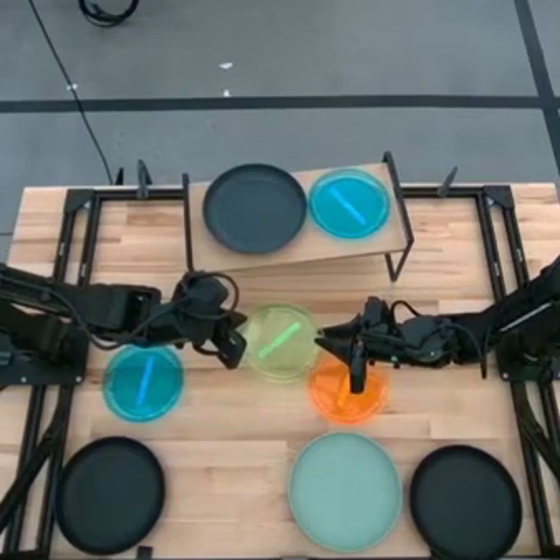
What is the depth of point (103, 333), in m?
0.726
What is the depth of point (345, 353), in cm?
89.3
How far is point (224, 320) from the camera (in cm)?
85.4
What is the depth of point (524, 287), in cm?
74.4
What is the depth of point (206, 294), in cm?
81.4
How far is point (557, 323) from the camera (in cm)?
85.0
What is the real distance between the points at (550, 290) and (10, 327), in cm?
80.5
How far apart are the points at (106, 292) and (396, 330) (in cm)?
45.7
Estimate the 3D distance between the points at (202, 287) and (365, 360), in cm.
27.9
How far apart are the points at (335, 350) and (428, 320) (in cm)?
18.1
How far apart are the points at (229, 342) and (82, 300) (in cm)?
22.1
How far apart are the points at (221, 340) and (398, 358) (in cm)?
28.7
